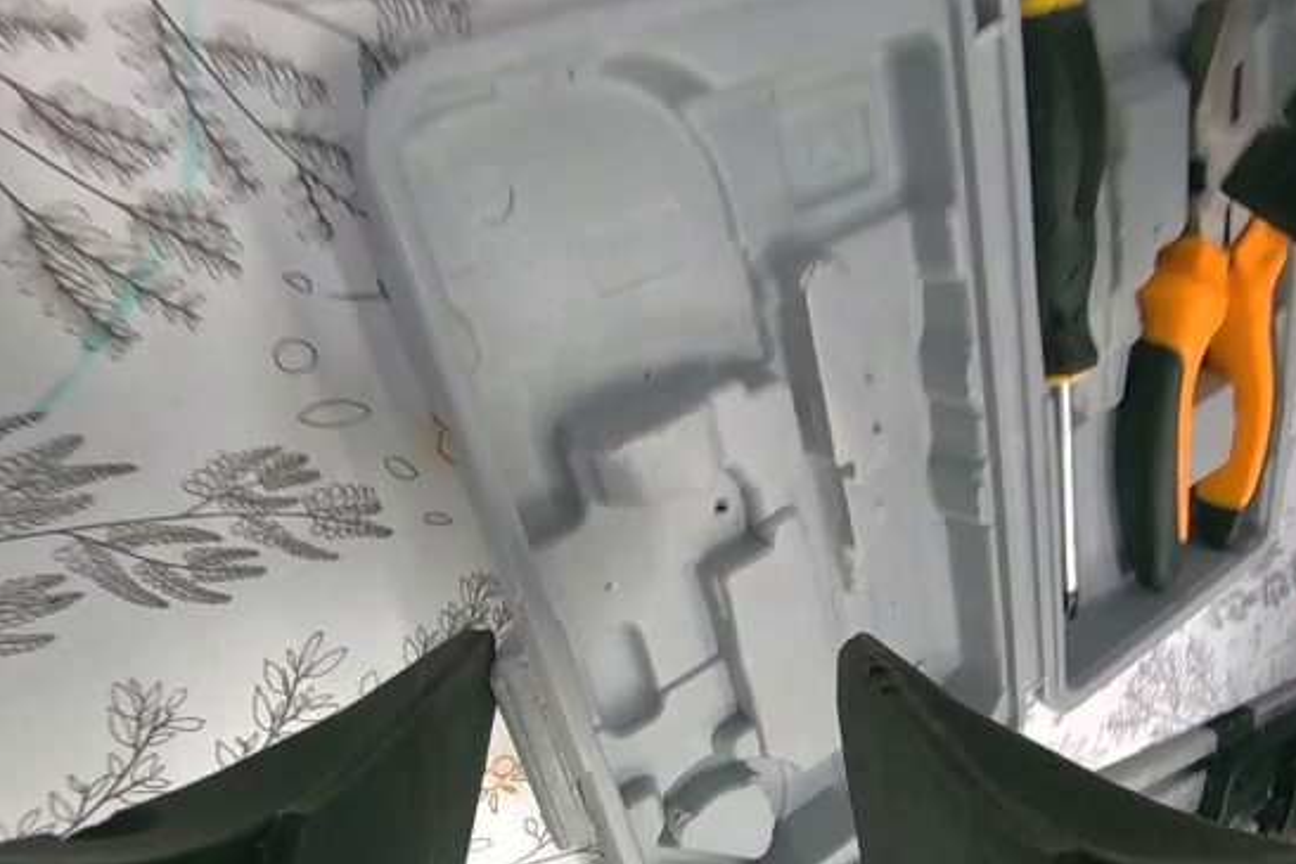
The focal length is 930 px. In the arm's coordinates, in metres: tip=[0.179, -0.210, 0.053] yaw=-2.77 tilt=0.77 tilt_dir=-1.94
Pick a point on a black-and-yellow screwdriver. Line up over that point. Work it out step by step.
Black-and-yellow screwdriver: pixel (1062, 62)
Where the gripper would land: (557, 578)
Error right in the picture: about 0.106 m
Error up in the picture: about 0.096 m
Picture right, in the arm's axes = (cos(yaw), sin(yaw)) = (cos(-2.77), sin(-2.77)) = (-0.932, -0.363)
Picture up, in the arm's axes = (-sin(yaw), cos(yaw)) = (0.363, -0.932)
Move = error right * picture right + error up * picture up = 0.106 * (-0.932, -0.363) + 0.096 * (0.363, -0.932) = (-0.064, -0.128) m
New position = tip + move = (0.179, -0.210) + (-0.064, -0.128) = (0.115, -0.338) m
Distance to move = sqrt((-0.064)^2 + (-0.128)^2) = 0.143 m
Already lined up (within 0.02 m)? 0.143 >= 0.02, so no
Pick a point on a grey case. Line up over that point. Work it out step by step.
Grey case: pixel (704, 230)
Where the gripper would land: (557, 578)
Error right in the picture: about 0.038 m
Error up in the picture: about 0.064 m
Picture right, in the arm's axes = (cos(yaw), sin(yaw)) = (cos(-2.77), sin(-2.77)) = (-0.932, -0.363)
Picture up, in the arm's axes = (-sin(yaw), cos(yaw)) = (0.363, -0.932)
Move = error right * picture right + error up * picture up = 0.038 * (-0.932, -0.363) + 0.064 * (0.363, -0.932) = (-0.012, -0.073) m
New position = tip + move = (0.179, -0.210) + (-0.012, -0.073) = (0.167, -0.283) m
Distance to move = sqrt((-0.012)^2 + (-0.073)^2) = 0.074 m
Already lined up (within 0.02 m)? 0.074 >= 0.02, so no
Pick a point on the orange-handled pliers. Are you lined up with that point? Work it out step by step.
Orange-handled pliers: pixel (1209, 294)
Where the gripper would land: (557, 578)
Error right in the picture: about 0.179 m
Error up in the picture: about 0.047 m
Picture right, in the arm's axes = (cos(yaw), sin(yaw)) = (cos(-2.77), sin(-2.77)) = (-0.932, -0.363)
Picture up, in the arm's axes = (-sin(yaw), cos(yaw)) = (0.363, -0.932)
Move = error right * picture right + error up * picture up = 0.179 * (-0.932, -0.363) + 0.047 * (0.363, -0.932) = (-0.150, -0.109) m
New position = tip + move = (0.179, -0.210) + (-0.150, -0.109) = (0.029, -0.319) m
Distance to move = sqrt((-0.150)^2 + (-0.109)^2) = 0.185 m
Lined up (within 0.02 m)? 0.185 >= 0.02, so no
